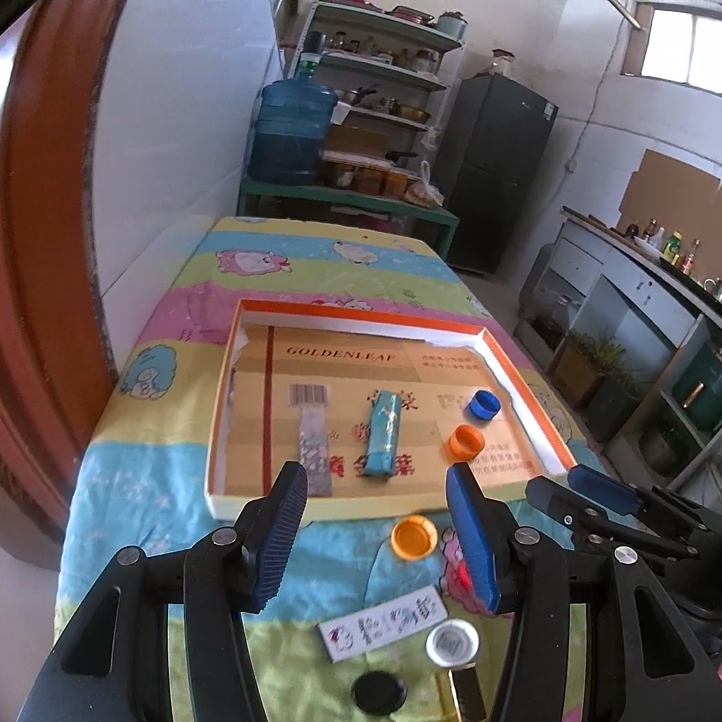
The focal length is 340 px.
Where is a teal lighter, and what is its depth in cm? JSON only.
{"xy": [384, 434], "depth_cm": 26.8}
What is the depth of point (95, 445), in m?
0.194
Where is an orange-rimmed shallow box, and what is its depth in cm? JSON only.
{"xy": [530, 428], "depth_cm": 33.2}
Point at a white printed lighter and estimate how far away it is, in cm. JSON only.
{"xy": [383, 622], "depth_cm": 16.0}
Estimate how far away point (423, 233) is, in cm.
234.2
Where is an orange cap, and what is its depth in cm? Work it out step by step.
Location: (466, 442)
Opposite edges: (453, 431), (477, 455)
Span in pixels = sqrt((477 - 453)**2 + (455 - 431)**2) = 34 px
Physical span ~ 3.1 cm
Distance = focal length * physical span / span in pixels = 340 * 3.1 / 34 = 31.0 cm
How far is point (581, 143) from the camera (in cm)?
161.6
